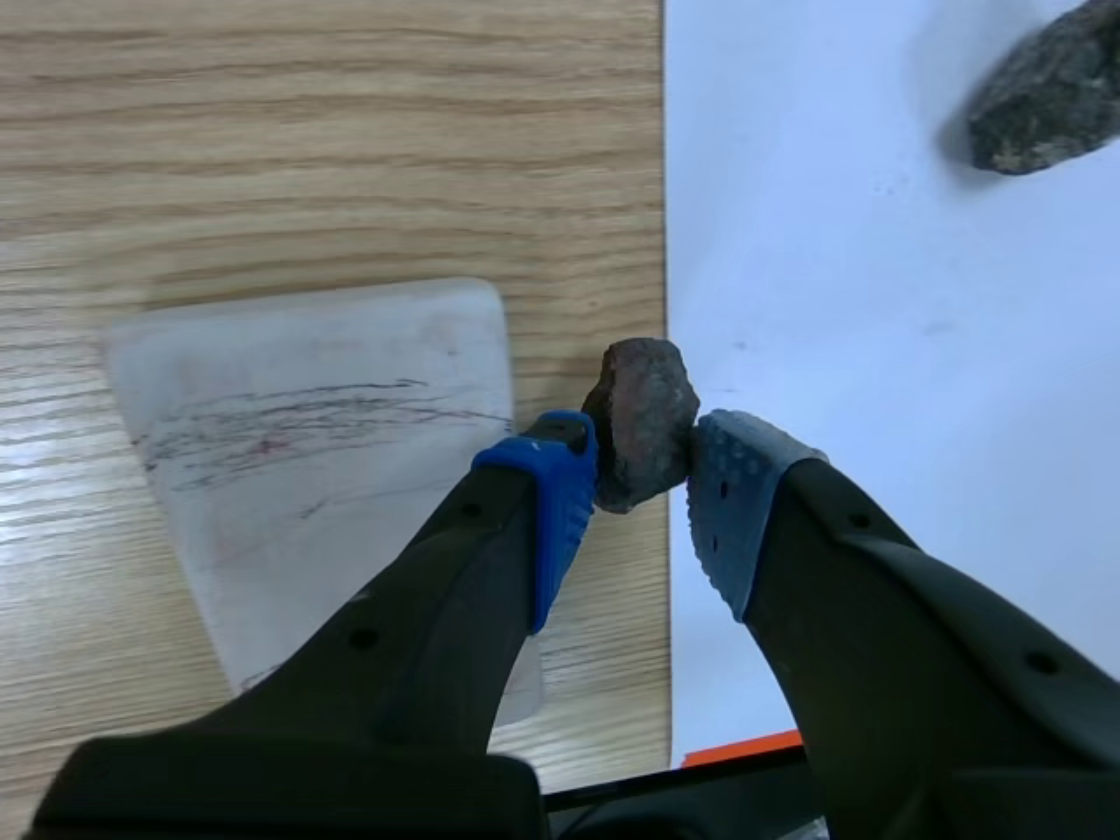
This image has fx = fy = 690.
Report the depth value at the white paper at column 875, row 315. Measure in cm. 13.4 cm
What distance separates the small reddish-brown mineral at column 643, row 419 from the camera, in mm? 141 mm
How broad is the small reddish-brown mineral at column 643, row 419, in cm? 2.1 cm
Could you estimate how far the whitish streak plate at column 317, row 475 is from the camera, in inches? 4.8 in
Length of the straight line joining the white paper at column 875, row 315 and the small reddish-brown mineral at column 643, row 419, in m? 0.050 m
